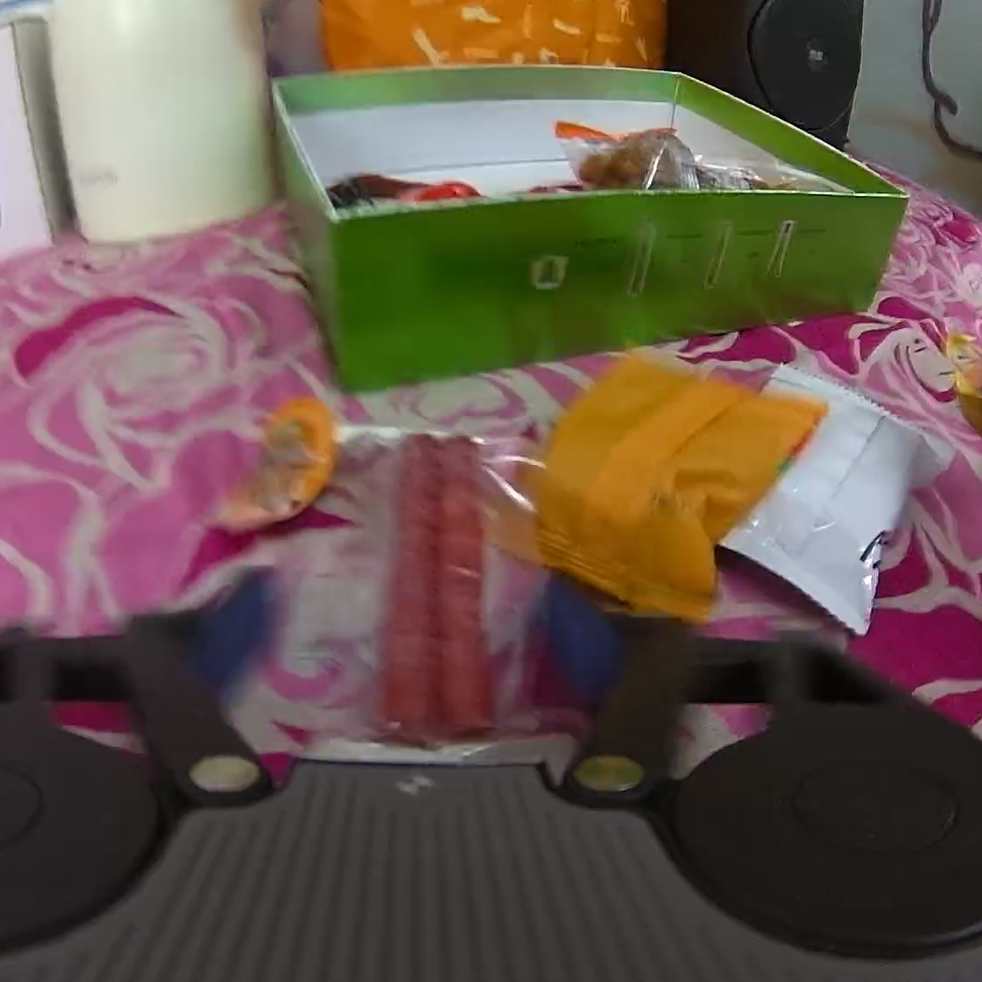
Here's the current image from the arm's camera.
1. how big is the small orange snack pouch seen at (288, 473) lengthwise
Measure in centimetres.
approx. 4.0 cm
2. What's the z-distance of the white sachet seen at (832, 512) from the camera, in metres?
approx. 0.149 m
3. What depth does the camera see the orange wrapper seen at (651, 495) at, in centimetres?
approx. 14.8 cm
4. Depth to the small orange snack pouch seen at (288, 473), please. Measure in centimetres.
approx. 17.2 cm
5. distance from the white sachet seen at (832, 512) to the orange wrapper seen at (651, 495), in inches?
approx. 2.2 in
